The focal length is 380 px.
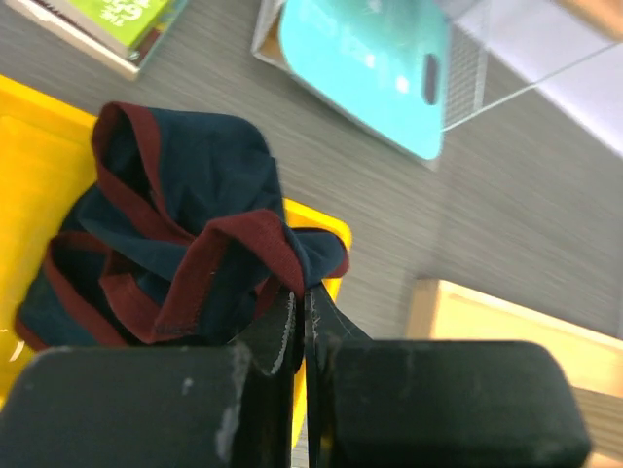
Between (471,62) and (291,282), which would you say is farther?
(471,62)

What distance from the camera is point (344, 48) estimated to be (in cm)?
45.2

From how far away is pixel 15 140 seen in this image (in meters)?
0.358

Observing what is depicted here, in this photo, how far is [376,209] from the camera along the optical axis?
52.7cm

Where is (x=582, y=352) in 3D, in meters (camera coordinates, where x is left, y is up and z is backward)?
(-0.480, -0.206, -0.672)

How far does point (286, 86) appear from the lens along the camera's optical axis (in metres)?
0.490

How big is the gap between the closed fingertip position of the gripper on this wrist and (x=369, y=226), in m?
0.380

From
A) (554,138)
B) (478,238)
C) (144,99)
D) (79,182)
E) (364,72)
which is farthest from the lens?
(554,138)

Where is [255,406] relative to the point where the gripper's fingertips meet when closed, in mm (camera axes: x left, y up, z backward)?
(3, -1, 107)

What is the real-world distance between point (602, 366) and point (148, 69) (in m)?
0.870

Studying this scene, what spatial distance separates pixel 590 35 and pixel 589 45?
0.020 metres

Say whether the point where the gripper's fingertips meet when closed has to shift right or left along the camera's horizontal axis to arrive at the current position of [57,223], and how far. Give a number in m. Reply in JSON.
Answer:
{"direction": "left", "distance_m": 0.243}

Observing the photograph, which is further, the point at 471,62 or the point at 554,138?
the point at 554,138

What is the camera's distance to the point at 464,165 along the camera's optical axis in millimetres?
609

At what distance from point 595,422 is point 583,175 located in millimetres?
598

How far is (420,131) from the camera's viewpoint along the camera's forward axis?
1.778 feet

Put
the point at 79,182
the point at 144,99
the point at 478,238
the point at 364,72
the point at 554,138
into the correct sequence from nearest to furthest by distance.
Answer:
the point at 79,182
the point at 144,99
the point at 364,72
the point at 478,238
the point at 554,138

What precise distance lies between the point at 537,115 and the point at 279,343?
0.793 m

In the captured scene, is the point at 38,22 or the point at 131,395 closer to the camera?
the point at 131,395

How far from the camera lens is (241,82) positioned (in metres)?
0.465

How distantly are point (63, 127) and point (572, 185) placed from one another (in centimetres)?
82.1

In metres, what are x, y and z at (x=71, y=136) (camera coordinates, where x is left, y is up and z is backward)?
(0.235, 0.097, -0.369)

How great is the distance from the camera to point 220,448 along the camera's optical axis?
0.029 meters

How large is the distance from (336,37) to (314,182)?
0.564 ft

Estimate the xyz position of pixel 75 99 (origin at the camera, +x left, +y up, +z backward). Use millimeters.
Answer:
(243, 139, -387)

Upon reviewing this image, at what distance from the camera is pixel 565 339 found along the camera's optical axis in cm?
65.5

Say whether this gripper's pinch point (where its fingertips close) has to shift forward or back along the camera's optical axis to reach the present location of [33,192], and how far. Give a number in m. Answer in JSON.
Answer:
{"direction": "forward", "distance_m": 0.211}
